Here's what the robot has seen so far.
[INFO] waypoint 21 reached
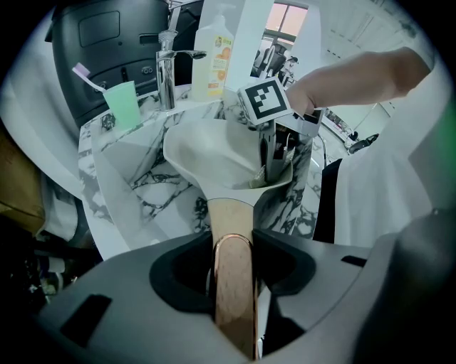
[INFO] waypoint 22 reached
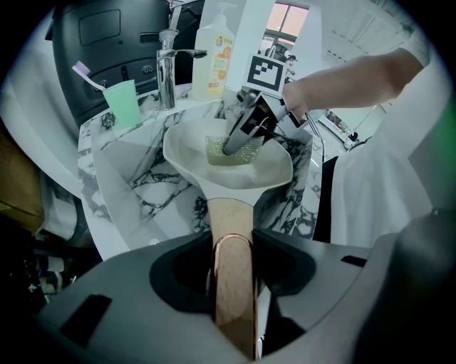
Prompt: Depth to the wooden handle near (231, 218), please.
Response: 105 millimeters

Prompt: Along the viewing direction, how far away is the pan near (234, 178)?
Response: 312 millimeters

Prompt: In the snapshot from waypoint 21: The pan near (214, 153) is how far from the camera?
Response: 348 millimeters

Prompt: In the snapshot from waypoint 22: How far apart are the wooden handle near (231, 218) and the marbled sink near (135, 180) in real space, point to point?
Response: 307 millimeters

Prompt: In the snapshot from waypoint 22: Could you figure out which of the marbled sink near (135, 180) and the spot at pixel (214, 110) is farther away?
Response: the spot at pixel (214, 110)

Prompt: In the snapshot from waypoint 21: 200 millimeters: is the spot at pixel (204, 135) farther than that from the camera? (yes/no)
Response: yes

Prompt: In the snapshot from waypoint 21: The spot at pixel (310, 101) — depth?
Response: 147 millimeters

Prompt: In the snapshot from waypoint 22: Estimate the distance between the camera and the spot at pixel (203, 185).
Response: 136 millimeters

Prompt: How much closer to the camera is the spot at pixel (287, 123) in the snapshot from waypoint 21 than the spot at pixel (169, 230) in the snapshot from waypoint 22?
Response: 66 millimeters

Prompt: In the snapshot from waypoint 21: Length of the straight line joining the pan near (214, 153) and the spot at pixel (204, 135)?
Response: 68 millimeters

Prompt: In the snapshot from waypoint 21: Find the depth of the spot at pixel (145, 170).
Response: 266 millimeters

